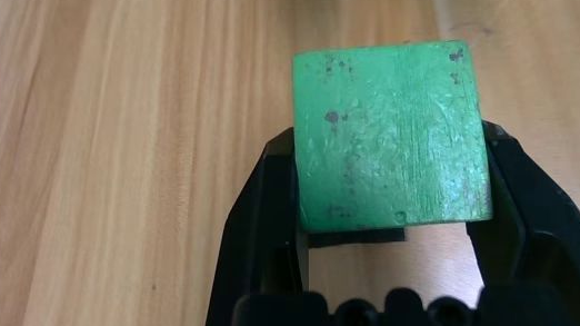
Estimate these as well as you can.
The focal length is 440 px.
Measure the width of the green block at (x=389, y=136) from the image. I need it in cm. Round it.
4
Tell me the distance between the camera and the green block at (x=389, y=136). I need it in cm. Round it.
10
